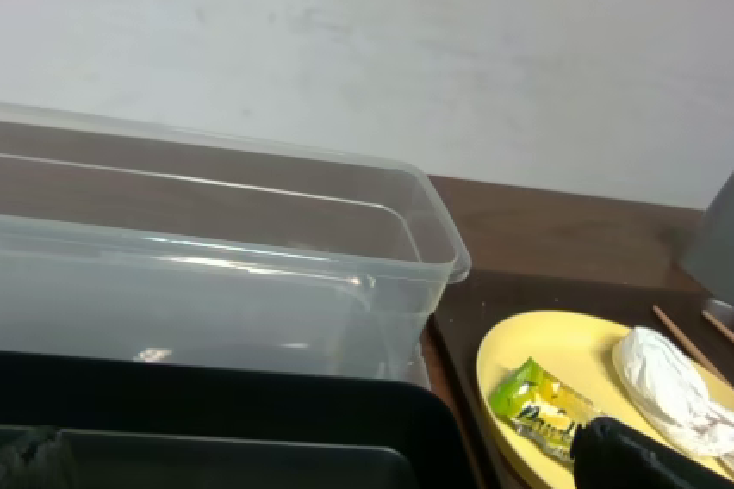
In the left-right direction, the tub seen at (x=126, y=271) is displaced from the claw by 9 cm left.
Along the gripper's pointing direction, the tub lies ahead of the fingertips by 17 cm.
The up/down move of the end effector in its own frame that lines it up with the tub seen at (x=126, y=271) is 5 cm down.
